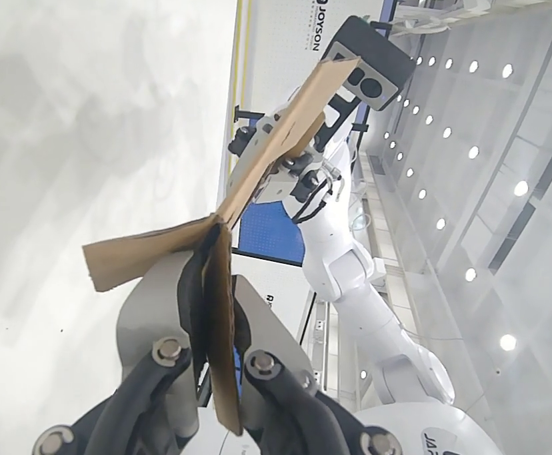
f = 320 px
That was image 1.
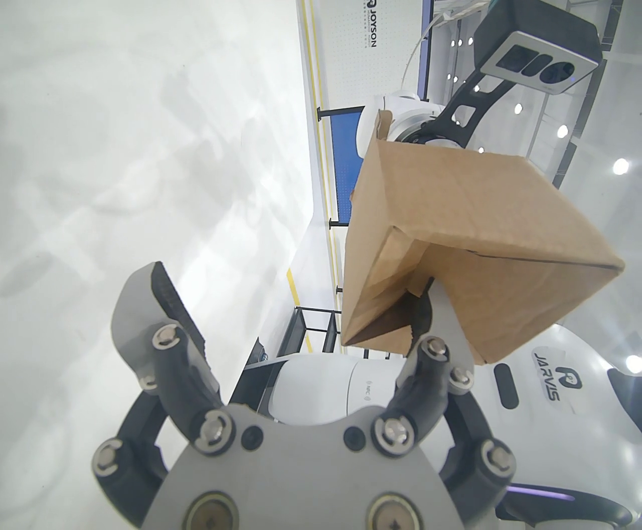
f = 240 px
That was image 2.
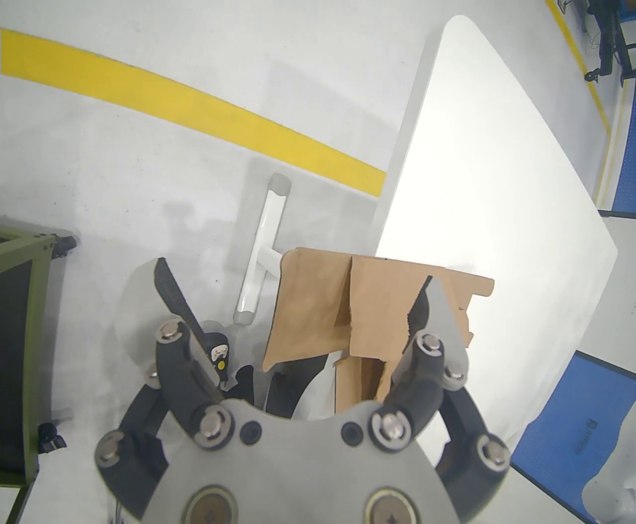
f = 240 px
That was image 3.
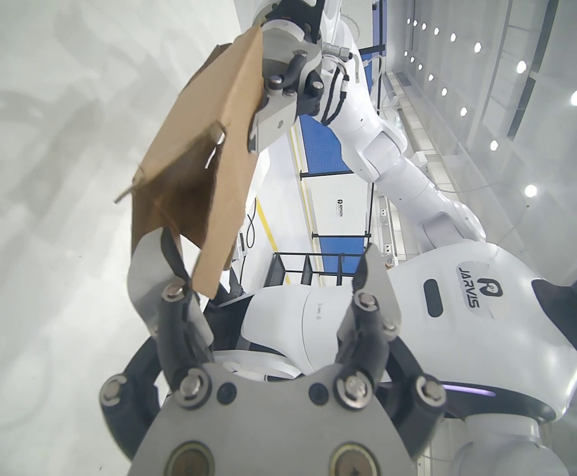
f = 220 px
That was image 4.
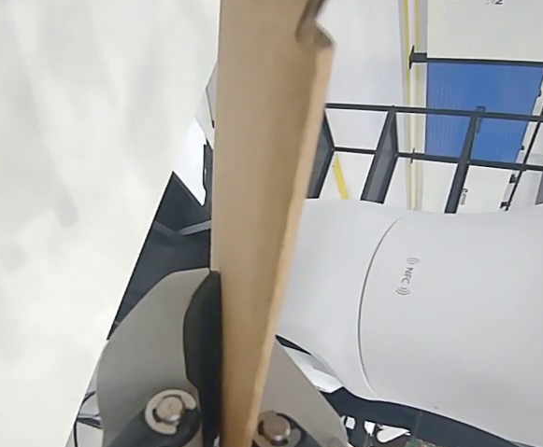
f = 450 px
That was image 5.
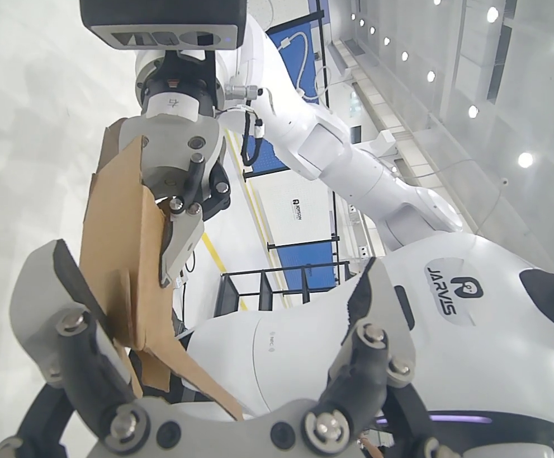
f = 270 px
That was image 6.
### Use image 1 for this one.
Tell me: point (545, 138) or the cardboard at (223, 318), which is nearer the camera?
From the camera's viewpoint, the closer of point (545, 138) and the cardboard at (223, 318) is the cardboard at (223, 318).

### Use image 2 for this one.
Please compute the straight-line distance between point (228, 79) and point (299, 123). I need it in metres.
distance from point (228, 79) to point (299, 123) is roughly 0.3 metres

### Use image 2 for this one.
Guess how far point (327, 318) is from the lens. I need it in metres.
Along the camera's viewing axis, point (327, 318) is 2.9 metres out.

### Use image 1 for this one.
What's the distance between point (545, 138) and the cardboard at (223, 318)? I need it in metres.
Measured in 3D, the distance from point (545, 138) to the cardboard at (223, 318) is 5.2 metres.

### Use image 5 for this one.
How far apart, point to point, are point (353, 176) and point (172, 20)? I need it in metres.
Between point (353, 176) and point (172, 20), the distance is 2.7 metres.

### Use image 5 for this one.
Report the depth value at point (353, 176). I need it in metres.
The distance between the camera and point (353, 176) comes out to 3.0 metres.

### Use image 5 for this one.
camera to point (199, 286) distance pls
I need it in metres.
Relative to the camera, point (199, 286) sits at a depth of 0.1 metres.

